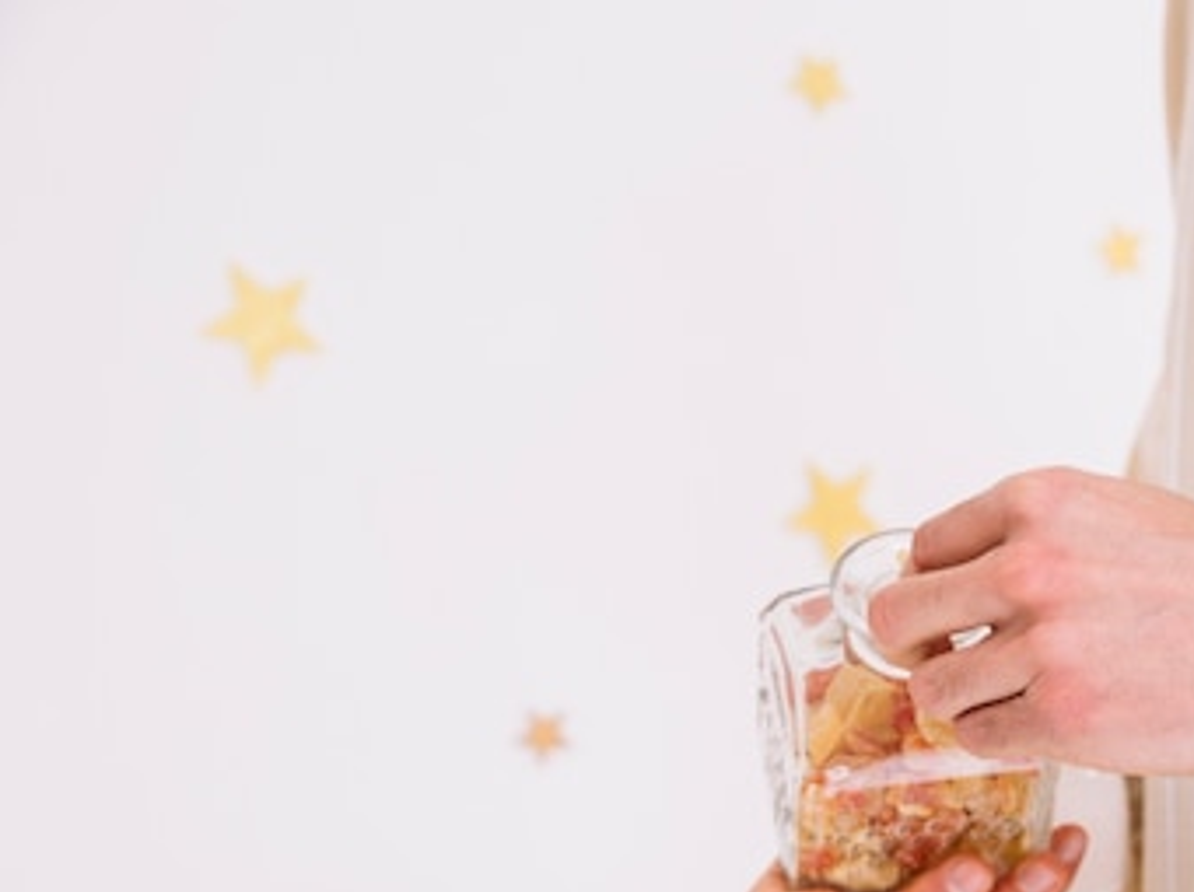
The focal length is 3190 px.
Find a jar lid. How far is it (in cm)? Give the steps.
Pixel: (863, 589)
Opposite edges: (859, 540), (901, 676)
Size in the image = sqrt((901 - 859)^2 + (676 - 540)^2) = 142 px
True size: about 4.3 cm
Distance = focal length * true size / size in the image = 3190 * 4.3 / 142 = 96.6 cm
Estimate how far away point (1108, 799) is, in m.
1.20
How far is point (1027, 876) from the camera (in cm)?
106.1
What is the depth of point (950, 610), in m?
0.88
